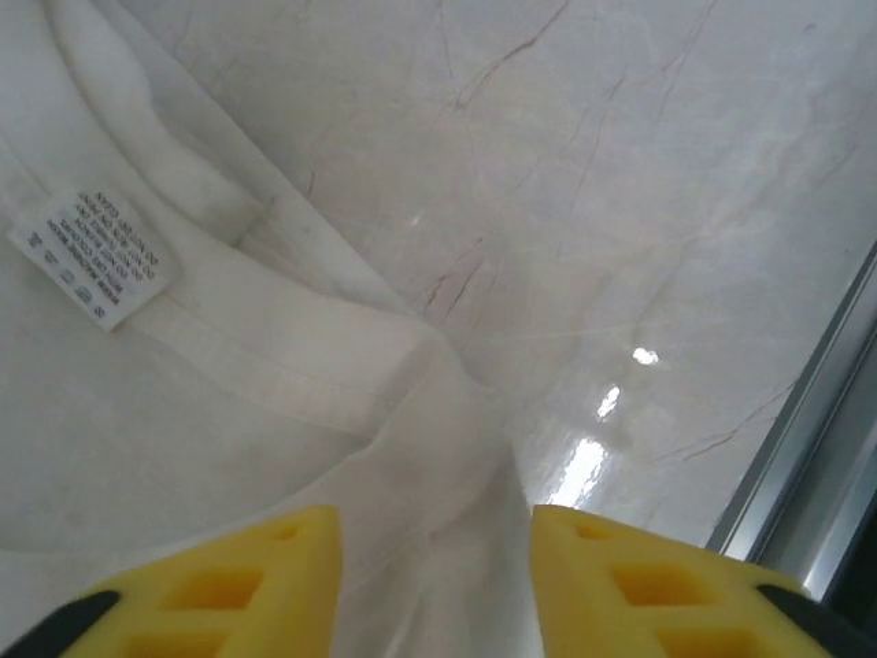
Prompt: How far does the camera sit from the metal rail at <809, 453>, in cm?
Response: About 14.8 cm

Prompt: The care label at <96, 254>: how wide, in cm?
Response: About 3.7 cm

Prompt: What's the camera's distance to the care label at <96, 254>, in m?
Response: About 0.139 m

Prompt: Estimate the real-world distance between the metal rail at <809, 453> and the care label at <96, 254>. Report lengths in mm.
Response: About 199 mm

